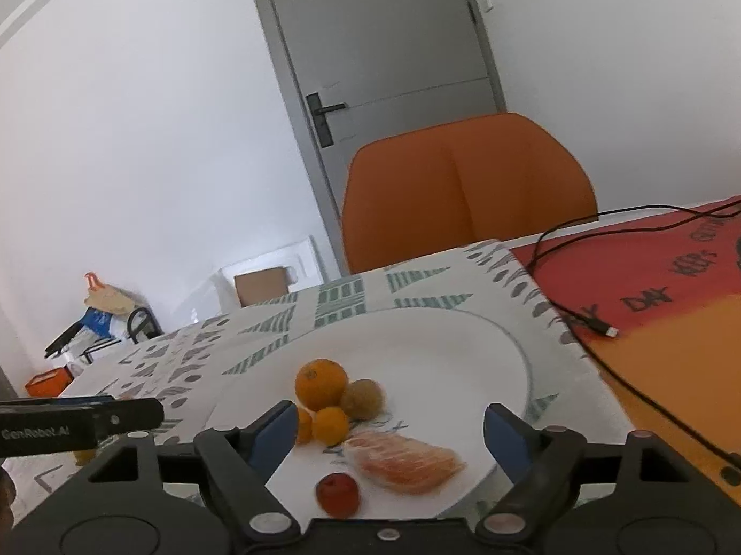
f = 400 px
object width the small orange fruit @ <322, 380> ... 3 centimeters
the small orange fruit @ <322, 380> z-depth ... 26 centimeters
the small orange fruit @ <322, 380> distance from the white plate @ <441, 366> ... 8 centimeters
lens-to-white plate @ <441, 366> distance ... 27 centimeters
